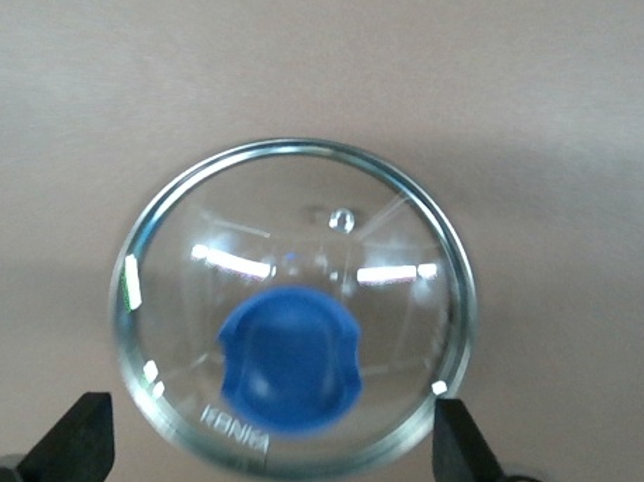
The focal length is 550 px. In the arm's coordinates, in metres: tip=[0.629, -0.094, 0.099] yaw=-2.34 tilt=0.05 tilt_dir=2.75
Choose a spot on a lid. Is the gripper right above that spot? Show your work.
Lid: at (295, 292)
Where the gripper would land: (279, 366)
Gap right in the picture ≈ 0.006 m
Gap up in the picture ≈ 0.028 m
Picture right, in the arm's axes = (cos(yaw), sin(yaw)) = (cos(-2.34), sin(-2.34)) = (-0.696, -0.718)
Picture up, in the arm's axes = (-sin(yaw), cos(yaw)) = (0.718, -0.696)
Move = gap right × picture right + gap up × picture up = 0.006 × (-0.696, -0.718) + 0.028 × (0.718, -0.696) = (0.016, -0.024) m
New position = tip + move = (0.629, -0.094) + (0.016, -0.024) = (0.645, -0.118) m
Length of the move = √(0.016² + (-0.024)²) = 0.029 m
Lined up (within 0.02 m)? 0.029 ≥ 0.02, so no
